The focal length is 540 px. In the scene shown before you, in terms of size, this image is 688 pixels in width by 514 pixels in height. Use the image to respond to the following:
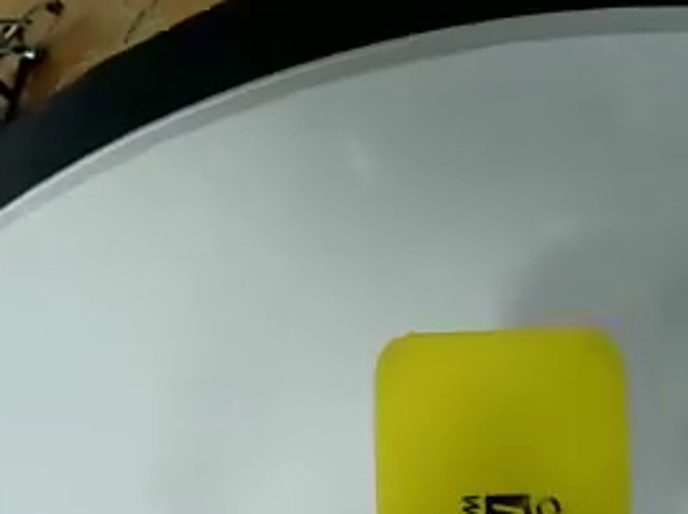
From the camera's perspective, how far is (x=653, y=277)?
163 millimetres

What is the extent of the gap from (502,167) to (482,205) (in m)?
0.017

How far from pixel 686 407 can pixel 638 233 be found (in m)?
0.064

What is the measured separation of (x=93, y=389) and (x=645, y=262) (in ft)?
0.781

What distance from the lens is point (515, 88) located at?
0.203m

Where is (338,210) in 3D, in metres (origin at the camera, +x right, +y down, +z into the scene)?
(-0.002, -0.018, 0.210)

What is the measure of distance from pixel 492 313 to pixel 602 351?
93 millimetres

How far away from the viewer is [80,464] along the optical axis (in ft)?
0.728

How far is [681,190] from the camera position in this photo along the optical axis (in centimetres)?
16.9

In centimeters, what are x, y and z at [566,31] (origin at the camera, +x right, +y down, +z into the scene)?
(8.6, -10.2, 20.6)

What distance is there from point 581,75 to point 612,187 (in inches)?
2.10

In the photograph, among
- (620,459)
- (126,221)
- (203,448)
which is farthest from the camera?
(126,221)

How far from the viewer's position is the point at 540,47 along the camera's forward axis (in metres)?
0.206

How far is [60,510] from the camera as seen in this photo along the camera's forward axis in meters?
0.221

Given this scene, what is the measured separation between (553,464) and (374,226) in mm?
133

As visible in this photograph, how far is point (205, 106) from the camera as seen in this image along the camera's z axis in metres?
0.254

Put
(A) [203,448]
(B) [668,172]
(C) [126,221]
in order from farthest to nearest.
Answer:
(C) [126,221]
(A) [203,448]
(B) [668,172]

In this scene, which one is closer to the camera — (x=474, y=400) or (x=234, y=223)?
(x=474, y=400)

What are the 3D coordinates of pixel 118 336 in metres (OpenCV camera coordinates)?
(-0.105, 0.029, 0.231)

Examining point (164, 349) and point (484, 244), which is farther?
point (164, 349)

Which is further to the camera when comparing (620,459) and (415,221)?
(415,221)

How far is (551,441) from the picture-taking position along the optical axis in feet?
0.268

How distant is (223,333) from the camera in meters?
0.211
